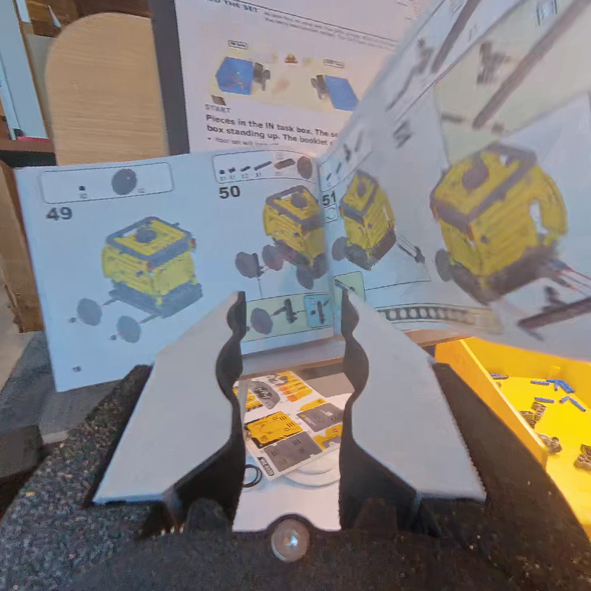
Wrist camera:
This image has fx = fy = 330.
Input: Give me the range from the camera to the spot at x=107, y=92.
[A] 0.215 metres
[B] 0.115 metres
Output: [A] 0.215 metres
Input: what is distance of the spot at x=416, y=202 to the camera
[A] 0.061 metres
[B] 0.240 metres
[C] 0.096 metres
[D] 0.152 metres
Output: [D] 0.152 metres
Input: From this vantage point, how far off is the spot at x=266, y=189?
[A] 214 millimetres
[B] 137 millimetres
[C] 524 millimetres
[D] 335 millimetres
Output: [A] 214 millimetres
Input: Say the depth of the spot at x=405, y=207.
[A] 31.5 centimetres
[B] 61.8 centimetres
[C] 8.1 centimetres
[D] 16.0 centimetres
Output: [D] 16.0 centimetres
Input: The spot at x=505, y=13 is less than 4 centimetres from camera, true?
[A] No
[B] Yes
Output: [A] No
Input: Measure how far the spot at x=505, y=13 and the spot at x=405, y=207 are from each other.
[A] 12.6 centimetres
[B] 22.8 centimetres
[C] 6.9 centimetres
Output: [C] 6.9 centimetres
